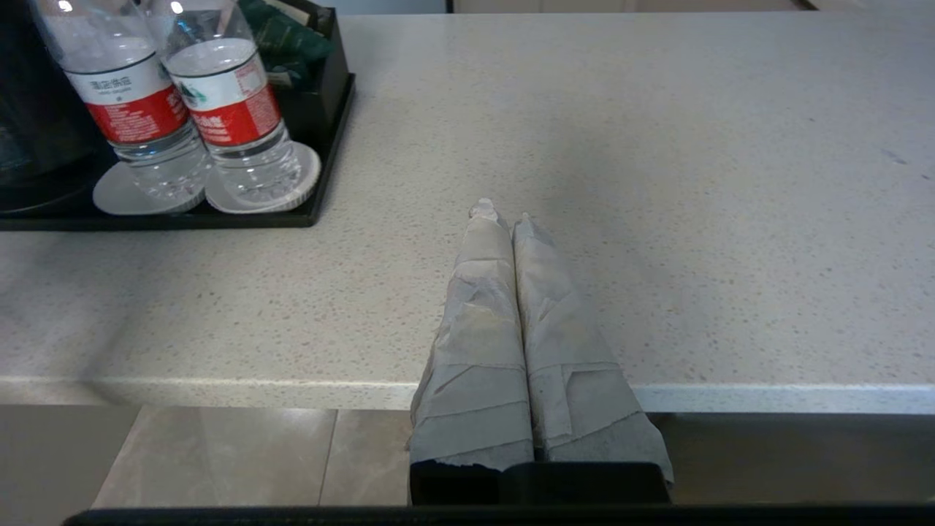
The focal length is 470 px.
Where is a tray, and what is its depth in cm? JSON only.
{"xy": [82, 218], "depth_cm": 36.5}
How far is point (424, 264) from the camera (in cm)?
33.2
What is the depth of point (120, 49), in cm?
32.5
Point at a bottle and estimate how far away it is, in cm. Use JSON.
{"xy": [199, 28], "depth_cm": 29.6}
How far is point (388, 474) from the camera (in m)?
1.010
